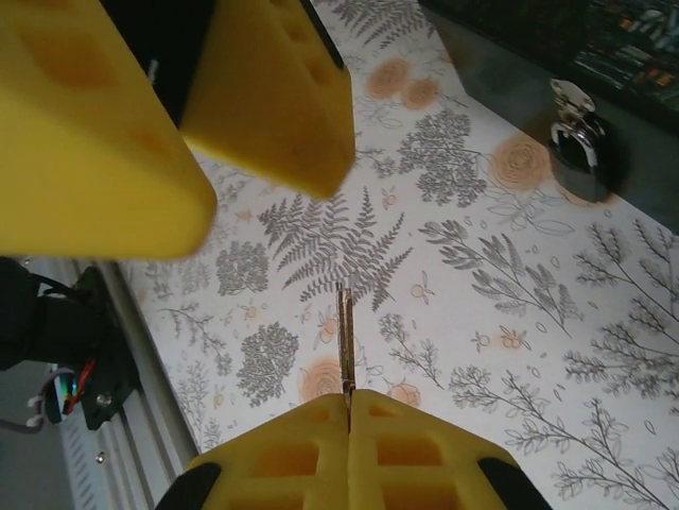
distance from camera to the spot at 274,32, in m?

0.100 m

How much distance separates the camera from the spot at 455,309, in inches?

9.7 in

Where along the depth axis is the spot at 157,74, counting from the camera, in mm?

112 mm

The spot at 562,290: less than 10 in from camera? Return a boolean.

true

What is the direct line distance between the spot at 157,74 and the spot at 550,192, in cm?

21.5 cm

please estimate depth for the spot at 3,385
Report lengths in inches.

21.2 in

